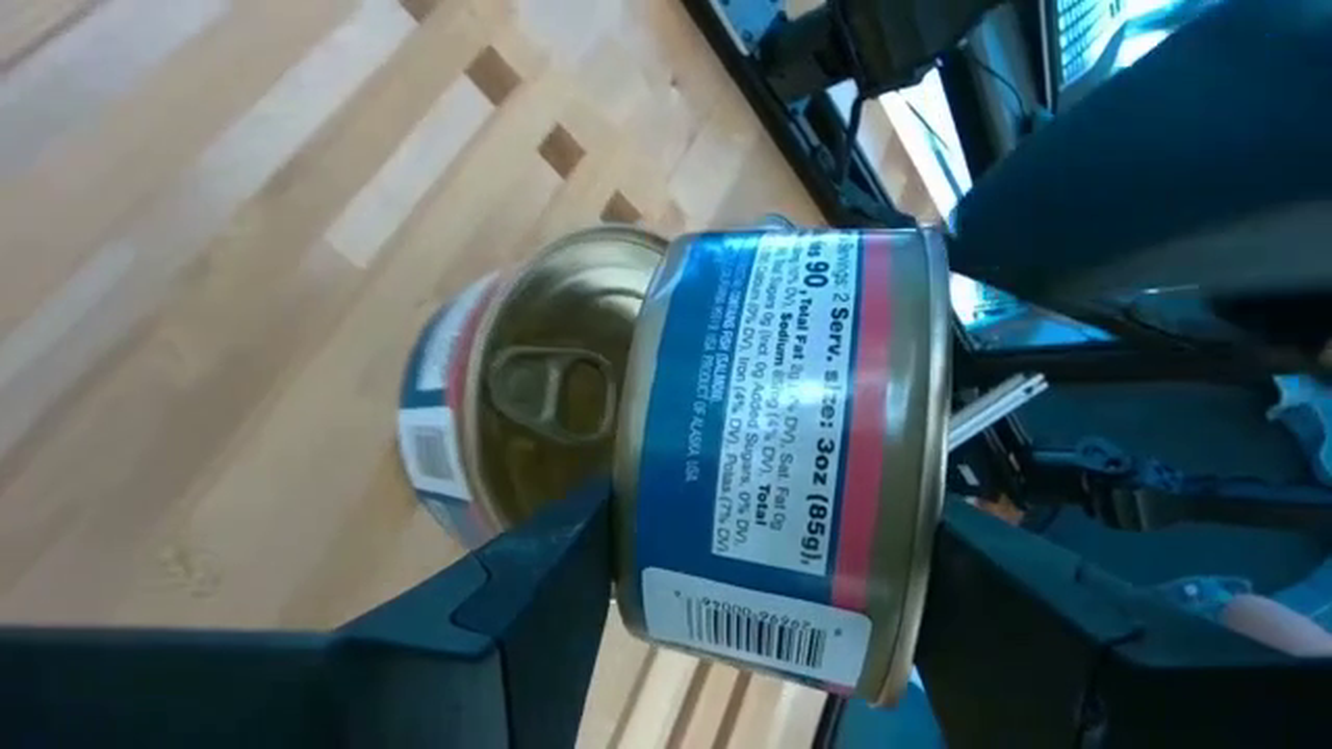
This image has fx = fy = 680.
Longest visible extent of the tilted blue-and-pink tin seen at (781, 450) (cm)? Number only. 6.3
Could you tell me the width of the tilted blue-and-pink tin seen at (781, 450) (cm)? Number only. 4.2
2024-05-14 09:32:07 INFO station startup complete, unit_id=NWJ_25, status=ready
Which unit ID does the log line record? The log line records the unit ID NWJ_25.
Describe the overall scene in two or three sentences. A dark gripper holds a metal can with a blue and pink label above a light wooden surface. Another can with a pull tab sits behind it on the wood. Dark equipment and bluish, brightly lit areas fill the right side of the view.
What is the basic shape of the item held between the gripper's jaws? A short cylinder
